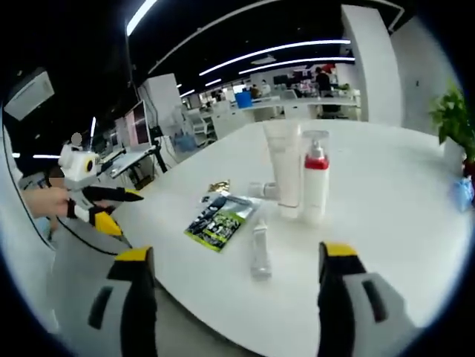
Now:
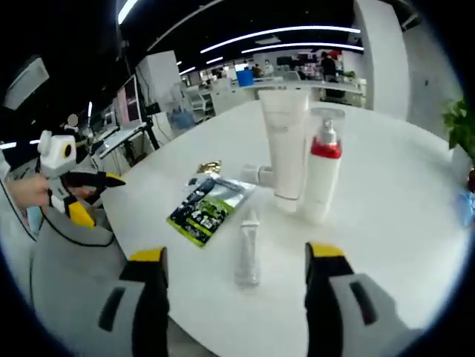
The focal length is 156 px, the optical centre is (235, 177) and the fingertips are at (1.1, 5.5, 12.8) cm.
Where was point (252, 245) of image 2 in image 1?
[263, 245]
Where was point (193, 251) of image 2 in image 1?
[210, 255]
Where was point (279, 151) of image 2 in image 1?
[280, 168]
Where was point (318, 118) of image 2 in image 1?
[308, 139]
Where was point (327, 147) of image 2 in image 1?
[317, 161]
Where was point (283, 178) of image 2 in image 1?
[284, 190]
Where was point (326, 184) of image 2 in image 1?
[318, 191]
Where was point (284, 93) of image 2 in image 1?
[281, 122]
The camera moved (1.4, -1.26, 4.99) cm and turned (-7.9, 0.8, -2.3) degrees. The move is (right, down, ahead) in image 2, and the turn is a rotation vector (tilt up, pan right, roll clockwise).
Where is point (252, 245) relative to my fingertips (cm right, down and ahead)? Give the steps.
Same point in image 1: (263, 245)
Lens distortion: small
With the camera's turn undone = (263, 245) rotated by (7.9, -0.8, 2.3) degrees = (257, 222)
Parallax in y = 222 - 245 = -23 px
Pixels from centre = 222 - 177 = 45 px
Depth = (focal length * move down - pixels from centre * move ahead) / parallax = (156 * (-1.26) - 45 * 4.99) / (-23) = (-196.56 - 224.55) / (-23) = -421.11 / (-23) = 18.3 cm
Right of the camera: about 2.1 cm
Down from the camera: about 8.5 cm
Offset = (right, down, depth) - fingertips = (2.1, 8.5, 18.3) - (1.1, 5.5, 12.8) = (1.0, 3.0, 5.5) cm
Is that point where the fingertips would close? no
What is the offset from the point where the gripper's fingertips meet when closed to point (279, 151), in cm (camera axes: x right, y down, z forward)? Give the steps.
Same point in image 1: (280, 168)
Lens distortion: small
With the camera's turn undone = (280, 168) rotated by (7.9, -0.8, 2.3) degrees = (279, 148)
Parallax in y = 148 - 151 = -3 px, too small to triangulate
Depth by eye: about 19.1 cm
Right of the camera: about 5.6 cm
Down from the camera: about -3.3 cm
Offset = (right, down, depth) - fingertips = (5.6, -3.3, 19.1) - (1.1, 5.5, 12.8) = (4.5, -8.8, 6.3) cm
Is that point where the fingertips would close? no
